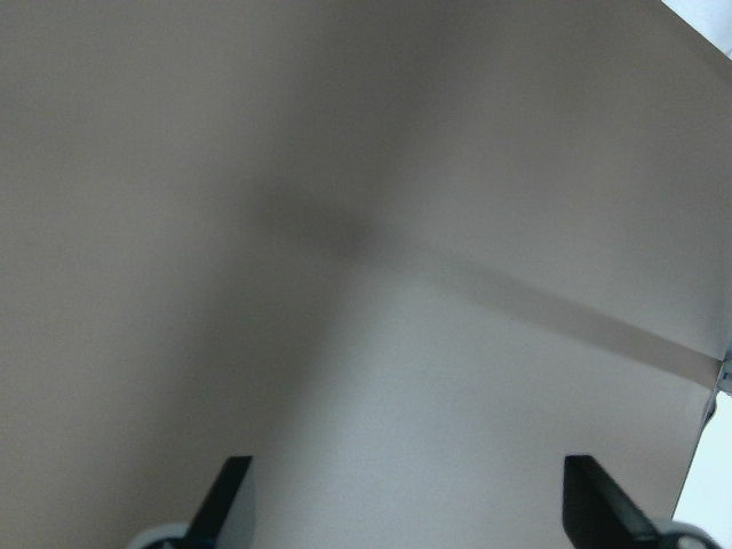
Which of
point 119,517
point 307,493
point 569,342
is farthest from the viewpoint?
point 569,342

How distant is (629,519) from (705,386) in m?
0.588

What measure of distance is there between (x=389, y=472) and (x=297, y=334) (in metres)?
0.143

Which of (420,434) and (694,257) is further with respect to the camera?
(694,257)

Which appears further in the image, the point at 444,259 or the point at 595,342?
the point at 595,342

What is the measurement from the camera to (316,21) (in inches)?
16.22

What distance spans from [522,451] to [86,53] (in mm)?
477

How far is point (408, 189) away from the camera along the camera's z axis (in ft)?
1.444

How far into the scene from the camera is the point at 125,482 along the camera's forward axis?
1.164ft

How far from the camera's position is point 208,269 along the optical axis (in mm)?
375

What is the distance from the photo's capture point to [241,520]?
12.2cm

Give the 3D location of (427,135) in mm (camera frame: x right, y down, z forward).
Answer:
(50, -116, 447)

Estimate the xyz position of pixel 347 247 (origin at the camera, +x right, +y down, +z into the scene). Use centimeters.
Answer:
(-1.6, -2.0, 41.9)

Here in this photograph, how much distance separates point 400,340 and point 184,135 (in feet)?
0.752

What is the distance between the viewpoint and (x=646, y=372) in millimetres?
553

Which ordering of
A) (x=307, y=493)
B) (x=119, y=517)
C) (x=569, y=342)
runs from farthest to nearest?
(x=569, y=342) → (x=307, y=493) → (x=119, y=517)

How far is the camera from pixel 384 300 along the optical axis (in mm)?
434

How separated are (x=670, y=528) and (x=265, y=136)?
352 millimetres

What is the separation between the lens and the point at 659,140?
0.544 m

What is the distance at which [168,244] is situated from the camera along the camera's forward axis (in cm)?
36.4

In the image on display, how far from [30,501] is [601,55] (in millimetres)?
597

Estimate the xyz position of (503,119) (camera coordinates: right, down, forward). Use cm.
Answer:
(12.2, -13.8, 47.5)

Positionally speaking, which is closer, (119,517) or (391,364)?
(119,517)
